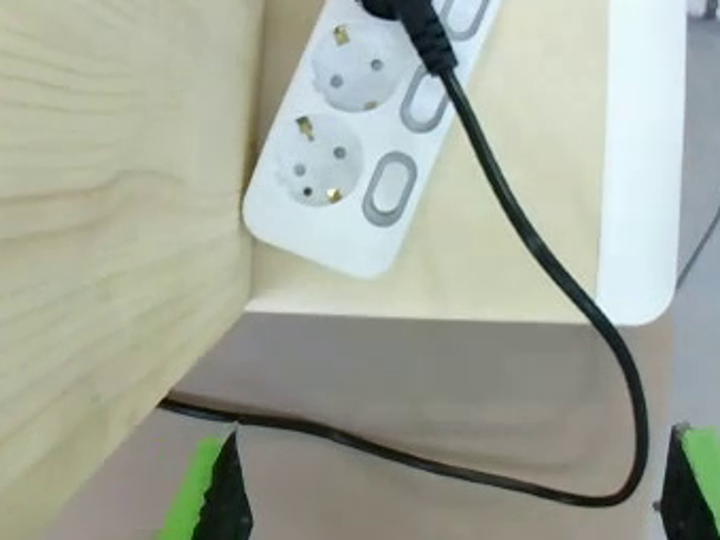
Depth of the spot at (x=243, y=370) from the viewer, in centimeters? Somewhere near 42.4 cm.
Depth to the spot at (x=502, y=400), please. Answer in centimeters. It's 42.2 cm away.
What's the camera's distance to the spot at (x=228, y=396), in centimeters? That's 42.6 cm.
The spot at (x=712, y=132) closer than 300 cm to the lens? Yes.
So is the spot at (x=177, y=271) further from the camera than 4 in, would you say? Yes.
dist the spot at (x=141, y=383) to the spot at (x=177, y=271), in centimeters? Straight line: 4.6 cm.
